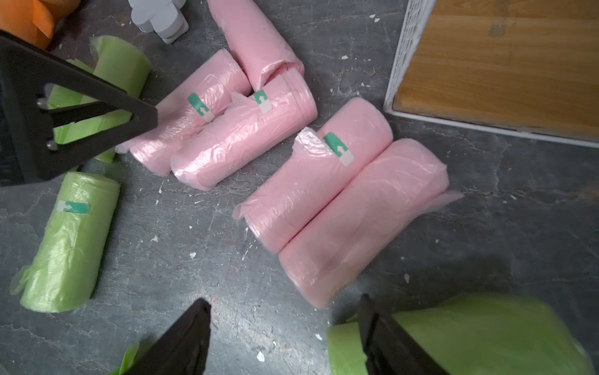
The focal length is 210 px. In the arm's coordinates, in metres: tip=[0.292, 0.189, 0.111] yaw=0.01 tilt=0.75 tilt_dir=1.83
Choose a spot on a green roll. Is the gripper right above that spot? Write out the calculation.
Green roll: pixel (470, 337)
Spot straight below the gripper: (306, 285)
Error right in the image ≈ 0.101 m
Error up in the image ≈ -0.024 m
Image right, in the arm's axes = (cos(yaw), sin(yaw)) = (cos(0.01), sin(0.01)) = (1.000, 0.010)
Image up, in the arm's axes = (-sin(yaw), cos(yaw)) = (-0.010, 1.000)
Move = error right · image right + error up · image up = 0.101 · (1.000, 0.010) + (-0.024) · (-0.010, 1.000) = (0.101, -0.023) m
Goal = tip + move = (0.292, 0.189) + (0.101, -0.023) = (0.393, 0.166) m
Distance to move = √(0.101² + (-0.023)²) = 0.104 m
Lined up (within 0.02 m)? 0.104 ≥ 0.02, so no
